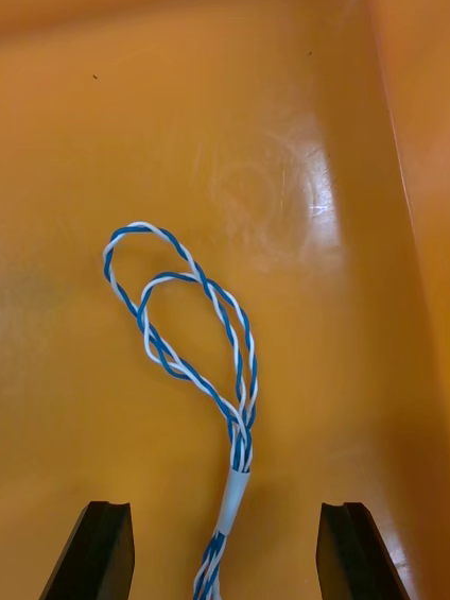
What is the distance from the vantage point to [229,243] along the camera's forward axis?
11.9 centimetres

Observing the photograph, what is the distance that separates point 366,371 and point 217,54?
0.100 metres

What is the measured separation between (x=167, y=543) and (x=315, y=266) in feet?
0.303

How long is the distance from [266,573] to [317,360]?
6.7cm

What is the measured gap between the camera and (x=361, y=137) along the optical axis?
0.397 ft

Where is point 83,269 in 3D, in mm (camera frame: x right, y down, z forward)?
(-39, -8, 116)

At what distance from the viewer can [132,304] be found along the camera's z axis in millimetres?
114

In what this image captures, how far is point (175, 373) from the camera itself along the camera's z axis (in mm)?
111

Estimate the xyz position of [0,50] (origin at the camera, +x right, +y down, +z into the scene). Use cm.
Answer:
(-5.9, -6.6, 11.2)

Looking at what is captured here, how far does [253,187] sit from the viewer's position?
0.390ft

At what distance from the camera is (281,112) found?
4.68 inches

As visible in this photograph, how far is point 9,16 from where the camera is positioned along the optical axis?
10.9 cm

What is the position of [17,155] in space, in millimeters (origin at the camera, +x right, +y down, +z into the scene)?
(-56, -39, 113)

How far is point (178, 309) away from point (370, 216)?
6.2 centimetres

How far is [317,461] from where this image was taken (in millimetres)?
124

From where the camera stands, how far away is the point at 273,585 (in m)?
0.125

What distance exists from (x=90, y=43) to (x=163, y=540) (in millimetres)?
141

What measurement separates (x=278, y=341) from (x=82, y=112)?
0.083 meters
